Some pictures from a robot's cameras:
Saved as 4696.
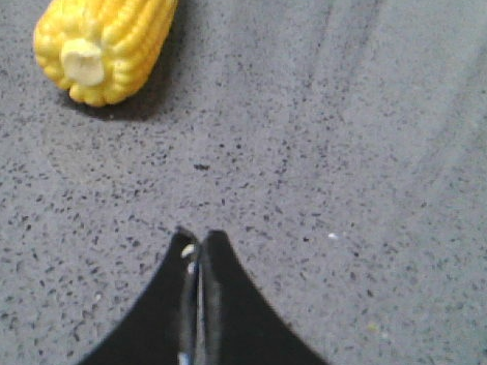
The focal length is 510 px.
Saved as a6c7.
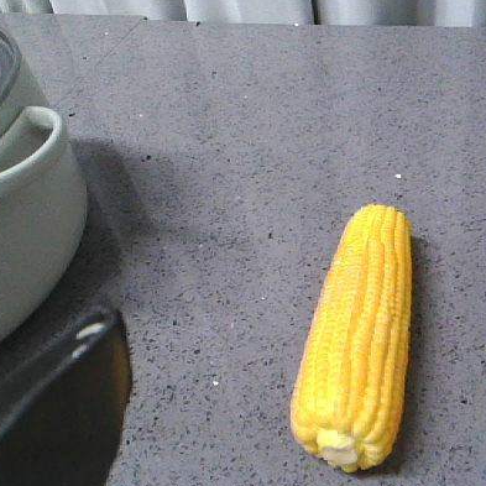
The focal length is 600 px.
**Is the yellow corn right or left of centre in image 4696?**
Left.

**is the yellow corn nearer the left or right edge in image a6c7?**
Right.

